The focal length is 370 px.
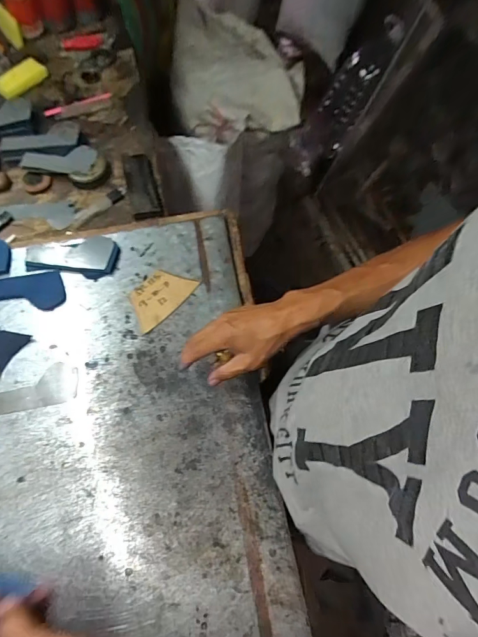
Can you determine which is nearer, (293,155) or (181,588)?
(181,588)

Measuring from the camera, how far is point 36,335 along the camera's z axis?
0.546 meters

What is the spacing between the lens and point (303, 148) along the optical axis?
5.668 feet

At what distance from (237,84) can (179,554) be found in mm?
1181

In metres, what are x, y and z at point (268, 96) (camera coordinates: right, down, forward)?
(0.060, -0.589, 1.168)

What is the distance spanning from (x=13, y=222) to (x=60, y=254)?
14.6 cm

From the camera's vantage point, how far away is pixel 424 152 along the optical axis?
1.718 metres

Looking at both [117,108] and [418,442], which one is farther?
[117,108]

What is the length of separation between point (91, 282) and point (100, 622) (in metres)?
0.492

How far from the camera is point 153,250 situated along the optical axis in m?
0.638

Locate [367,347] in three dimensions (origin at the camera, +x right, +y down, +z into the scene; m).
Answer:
(0.108, 0.030, 0.344)

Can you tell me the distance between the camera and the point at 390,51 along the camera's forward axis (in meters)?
1.548

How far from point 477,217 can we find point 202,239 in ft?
1.414

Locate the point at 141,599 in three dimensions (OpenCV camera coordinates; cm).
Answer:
(-12.1, 35.1, 39.5)

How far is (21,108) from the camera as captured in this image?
32.22 inches

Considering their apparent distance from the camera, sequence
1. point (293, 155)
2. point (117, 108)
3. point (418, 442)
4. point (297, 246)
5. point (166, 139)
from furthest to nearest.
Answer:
point (297, 246), point (293, 155), point (166, 139), point (117, 108), point (418, 442)

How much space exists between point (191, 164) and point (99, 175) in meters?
0.330

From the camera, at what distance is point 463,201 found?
5.004 ft

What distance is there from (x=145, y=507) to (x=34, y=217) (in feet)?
1.832

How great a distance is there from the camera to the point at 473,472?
21.2 centimetres

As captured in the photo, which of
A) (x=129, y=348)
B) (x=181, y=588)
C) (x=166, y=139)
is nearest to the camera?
(x=181, y=588)

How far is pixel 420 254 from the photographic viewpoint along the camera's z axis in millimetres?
458

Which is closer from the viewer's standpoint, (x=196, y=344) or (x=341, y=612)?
(x=196, y=344)
